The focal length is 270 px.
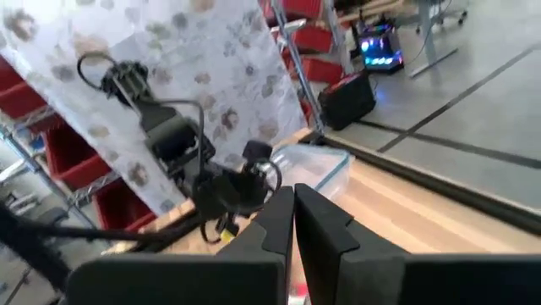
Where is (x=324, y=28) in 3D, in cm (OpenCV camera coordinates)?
(56.8, -127.2, 283.3)

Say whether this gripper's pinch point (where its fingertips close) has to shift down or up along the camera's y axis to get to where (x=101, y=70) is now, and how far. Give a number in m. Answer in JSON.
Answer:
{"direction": "up", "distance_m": 0.321}

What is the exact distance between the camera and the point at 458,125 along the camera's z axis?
2023 millimetres

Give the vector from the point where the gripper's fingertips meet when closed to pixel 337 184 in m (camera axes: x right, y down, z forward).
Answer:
(0.141, 0.055, 0.502)

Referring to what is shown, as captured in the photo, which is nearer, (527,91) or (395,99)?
(527,91)

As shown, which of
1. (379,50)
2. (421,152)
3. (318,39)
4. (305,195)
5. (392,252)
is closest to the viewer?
(392,252)

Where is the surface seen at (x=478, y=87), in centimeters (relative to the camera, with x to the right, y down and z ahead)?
(179.9, -54.4, 232.9)

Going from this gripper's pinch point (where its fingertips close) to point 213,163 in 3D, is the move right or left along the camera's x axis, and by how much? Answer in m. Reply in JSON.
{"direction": "left", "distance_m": 0.097}

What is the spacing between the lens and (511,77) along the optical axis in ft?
7.397

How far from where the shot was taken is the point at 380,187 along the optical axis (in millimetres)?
550

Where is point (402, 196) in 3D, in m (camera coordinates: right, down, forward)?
(0.247, 0.083, 0.505)

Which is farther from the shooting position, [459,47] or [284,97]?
[459,47]

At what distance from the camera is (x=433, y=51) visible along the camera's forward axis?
10.430 feet

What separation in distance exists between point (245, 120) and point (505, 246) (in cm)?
106.5

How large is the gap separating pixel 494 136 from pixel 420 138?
450 mm

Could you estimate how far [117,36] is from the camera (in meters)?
1.024

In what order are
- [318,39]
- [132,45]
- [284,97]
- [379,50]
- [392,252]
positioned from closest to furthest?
1. [392,252]
2. [132,45]
3. [284,97]
4. [318,39]
5. [379,50]

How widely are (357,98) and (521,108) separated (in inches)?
48.64

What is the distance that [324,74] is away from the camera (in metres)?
2.941

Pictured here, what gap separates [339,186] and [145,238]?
1.609 ft

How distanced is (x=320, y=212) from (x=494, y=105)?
261.2cm

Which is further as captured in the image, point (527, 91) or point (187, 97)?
point (527, 91)

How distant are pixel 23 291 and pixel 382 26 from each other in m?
4.845

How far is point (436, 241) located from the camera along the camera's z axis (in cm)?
40.2

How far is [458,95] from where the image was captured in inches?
93.27

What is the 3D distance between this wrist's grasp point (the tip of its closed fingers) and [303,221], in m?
0.024

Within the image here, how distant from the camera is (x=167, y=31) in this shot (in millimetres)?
1093
